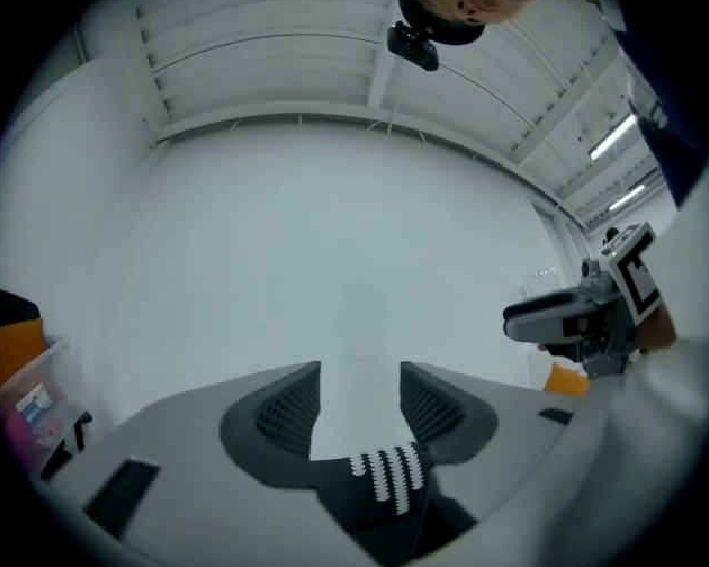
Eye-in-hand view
[request] How far off is pixel (x=360, y=336) from whoever took this picture, in inches? Leave out the unit.
[reply] 24.3
[request] How far off is pixel (x=470, y=200) from whoever took this picture, in inches? Leave out the unit.
[reply] 41.3
[request] How far off is pixel (x=306, y=289) from whoever took this picture, in inches? Leave out the unit.
[reply] 25.2
[request] How far off is pixel (x=503, y=217) from whoever took this picture, in inches? Leave out the unit.
[reply] 43.0
[request] How far off is pixel (x=396, y=338) from whoever took this picture, in inches? Leave out the unit.
[reply] 25.1
[request] How far off is pixel (x=389, y=315) from whoever took this picture, in inches? Leave out the unit.
[reply] 26.1
